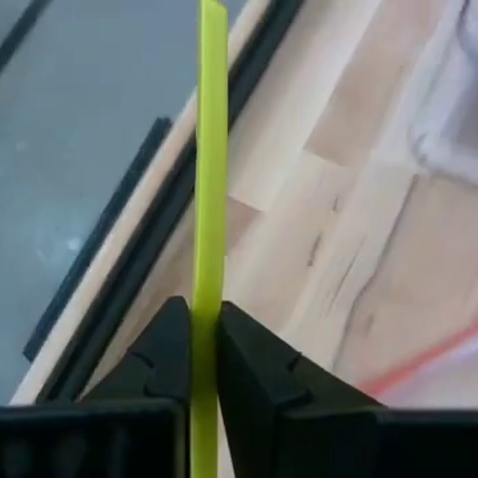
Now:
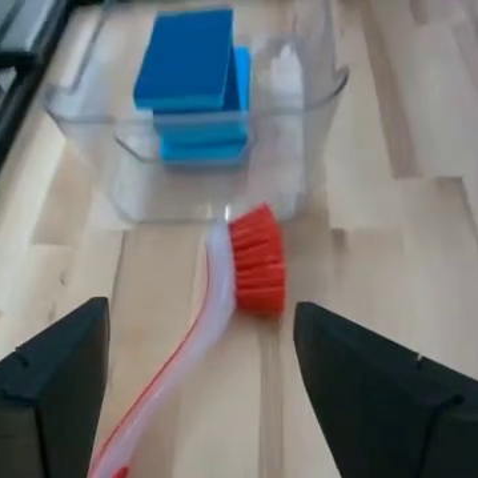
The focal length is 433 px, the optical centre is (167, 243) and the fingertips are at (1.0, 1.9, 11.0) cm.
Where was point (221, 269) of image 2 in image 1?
out of view
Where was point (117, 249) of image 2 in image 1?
[403, 194]
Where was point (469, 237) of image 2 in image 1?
out of view
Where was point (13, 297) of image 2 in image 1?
[279, 204]
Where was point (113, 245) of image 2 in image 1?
[399, 188]
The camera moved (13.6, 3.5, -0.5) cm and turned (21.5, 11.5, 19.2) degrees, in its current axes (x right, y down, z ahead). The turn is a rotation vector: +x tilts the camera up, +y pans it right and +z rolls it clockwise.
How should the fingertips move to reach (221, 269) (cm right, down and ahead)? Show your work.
Match in image 1: out of view, so can't triangulate
Depth ≈ 27.0 cm
Right of the camera = (x − centre x) × depth ÷ focal length = (221 − 167) × 27.0 ÷ 433 = 3.4 cm
Down from the camera = (y − centre y) × depth ÷ focal length = (269 − 243) × 27.0 ÷ 433 = 1.6 cm
Offset = (right, down, depth) − fingertips = (3.4, 1.6, 27.0) − (1.0, 1.9, 11.0) = (2.4, -0.3, 16.0) cm
Between the fingers? no
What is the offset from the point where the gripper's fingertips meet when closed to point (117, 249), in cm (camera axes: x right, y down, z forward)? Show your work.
Match in image 1: (403, 194)
Lens distortion: small
Corrected for the turn = (403, 194) rotated by (-21.5, -11.5, -19.2) degrees = (300, 298)
Parallax in x = 300 − 117 = 183 px
Pixels from centre = 300 − 167 = 133 px
Depth = (focal length × move right − pixels from centre × move ahead) ÷ parallax = (433 × 13.6 − 133 × (-0.5)) ÷ 183 = (5888.8 − (-66.5)) ÷ 183 = 5955.3 ÷ 183 = 32.5 cm
Right of the camera = (x − centre x) × depth ÷ focal length = (117 − 167) × 32.5 ÷ 433 = -3.8 cm
Down from the camera = (y − centre y) × depth ÷ focal length = (249 − 243) × 32.5 ÷ 433 = 0.5 cm
Offset = (right, down, depth) − fingertips = (-3.8, 0.5, 32.5) − (1.0, 1.9, 11.0) = (-4.8, -1.4, 21.5) cm
Between the fingers? no
